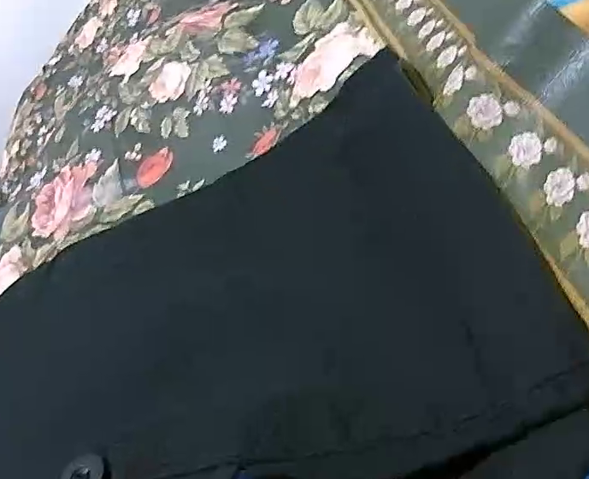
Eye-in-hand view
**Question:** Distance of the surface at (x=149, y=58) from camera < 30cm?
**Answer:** No.

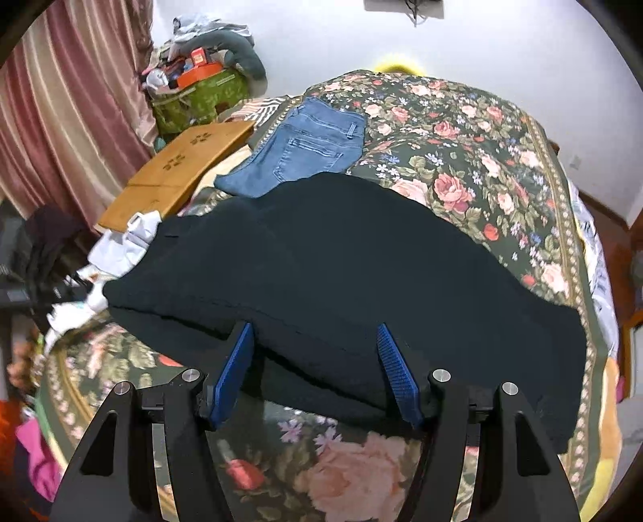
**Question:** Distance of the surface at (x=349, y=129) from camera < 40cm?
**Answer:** No.

